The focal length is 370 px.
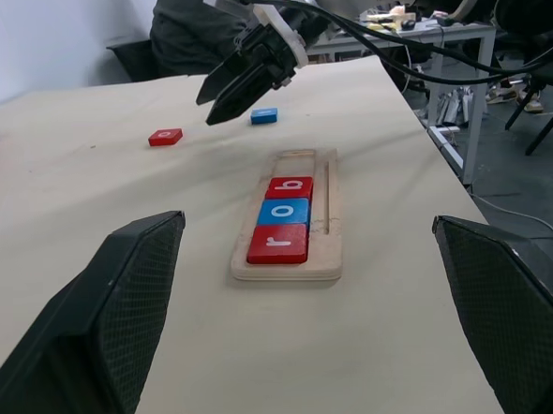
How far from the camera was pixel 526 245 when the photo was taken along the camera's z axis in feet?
0.228

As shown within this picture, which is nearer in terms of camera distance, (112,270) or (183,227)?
(112,270)

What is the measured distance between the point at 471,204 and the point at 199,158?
0.736 ft

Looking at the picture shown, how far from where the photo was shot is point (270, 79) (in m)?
0.321

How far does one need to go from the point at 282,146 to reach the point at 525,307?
0.898 ft

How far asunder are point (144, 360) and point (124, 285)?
0.74 inches

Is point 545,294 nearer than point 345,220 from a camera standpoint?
Yes

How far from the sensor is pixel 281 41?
0.301 meters

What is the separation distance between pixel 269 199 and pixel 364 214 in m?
0.061

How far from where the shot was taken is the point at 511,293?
0.067 m

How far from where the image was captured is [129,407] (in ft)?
0.219

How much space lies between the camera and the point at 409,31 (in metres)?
1.203

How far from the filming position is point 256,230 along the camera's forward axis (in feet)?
0.682

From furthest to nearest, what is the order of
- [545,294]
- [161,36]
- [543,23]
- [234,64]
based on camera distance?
1. [161,36]
2. [234,64]
3. [543,23]
4. [545,294]

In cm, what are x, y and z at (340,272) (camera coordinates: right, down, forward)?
(3.2, 3.2, 18.2)

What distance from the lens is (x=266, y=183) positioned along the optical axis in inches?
10.63

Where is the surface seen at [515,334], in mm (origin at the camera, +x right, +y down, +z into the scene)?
(44, 23, 66)
